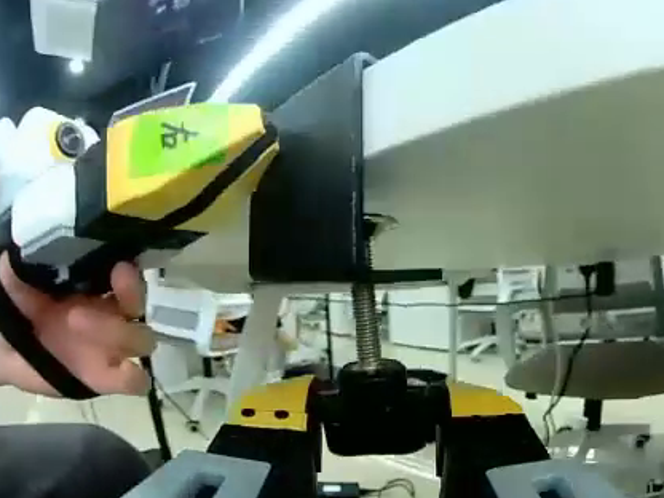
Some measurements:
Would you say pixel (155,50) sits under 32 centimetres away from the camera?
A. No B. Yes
A.

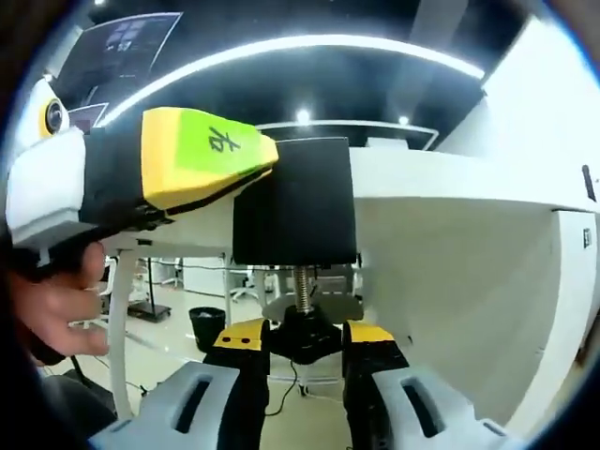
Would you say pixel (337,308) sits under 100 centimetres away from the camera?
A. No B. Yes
B.

